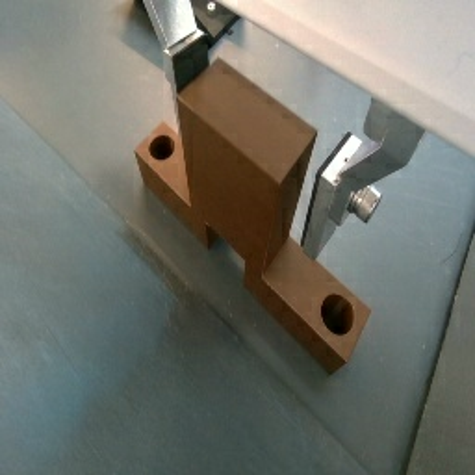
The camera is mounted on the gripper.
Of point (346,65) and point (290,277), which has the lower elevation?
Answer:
Point (290,277)
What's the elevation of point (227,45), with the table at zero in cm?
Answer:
Around 0.0 centimetres
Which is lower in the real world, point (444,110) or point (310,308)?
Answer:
Point (310,308)
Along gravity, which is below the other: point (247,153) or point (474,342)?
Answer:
Point (474,342)
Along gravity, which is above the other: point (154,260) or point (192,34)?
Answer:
Point (192,34)
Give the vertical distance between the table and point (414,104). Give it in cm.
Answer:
Around 14.8 centimetres
